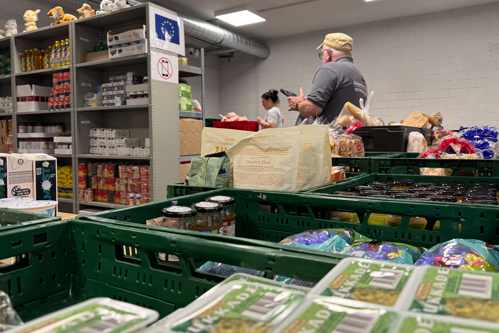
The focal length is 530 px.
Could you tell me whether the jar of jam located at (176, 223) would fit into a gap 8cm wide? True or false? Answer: True
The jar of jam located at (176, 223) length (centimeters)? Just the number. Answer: 11.5
